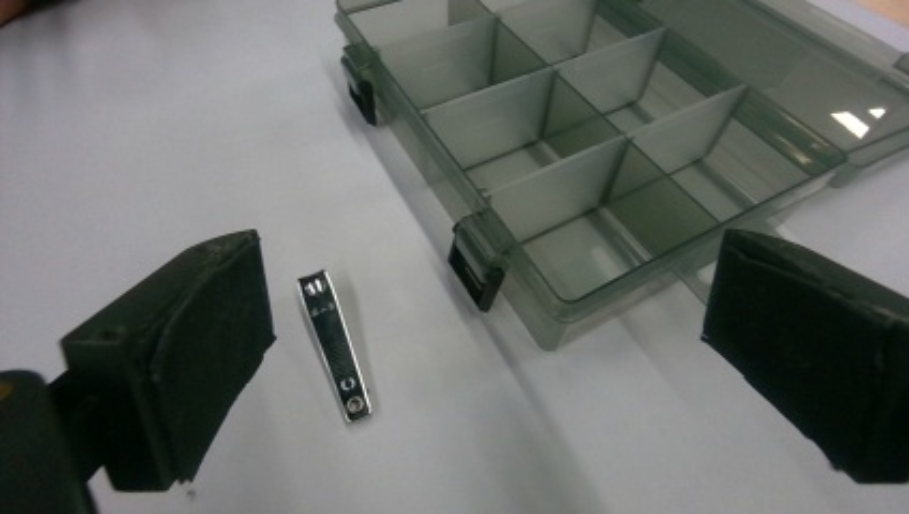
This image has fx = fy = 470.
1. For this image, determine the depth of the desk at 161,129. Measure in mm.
240 millimetres
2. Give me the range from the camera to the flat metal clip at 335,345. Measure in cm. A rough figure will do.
16 centimetres
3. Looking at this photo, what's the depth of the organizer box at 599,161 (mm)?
177 millimetres
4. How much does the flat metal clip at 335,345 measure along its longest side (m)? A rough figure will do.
0.05 metres
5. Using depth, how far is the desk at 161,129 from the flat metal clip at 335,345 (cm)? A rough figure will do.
17 centimetres
